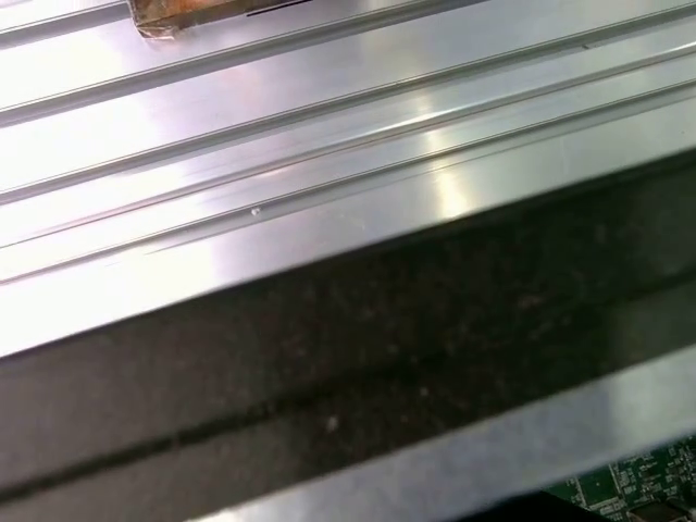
- How far from the camera would you say pixel (661, 53) is?
- about 22.1 cm
- Distance of the ribbed table at (325, 143) from the lens?
- about 21.3 cm
- Depth estimate for pixel (84, 23), please.
- about 20.6 cm
- How far do you reckon the ribbed table at (325, 143) is from pixel (468, 200)?
- about 7.7 cm
- Guess how far pixel (468, 200) is from the lens.
- about 21.7 cm
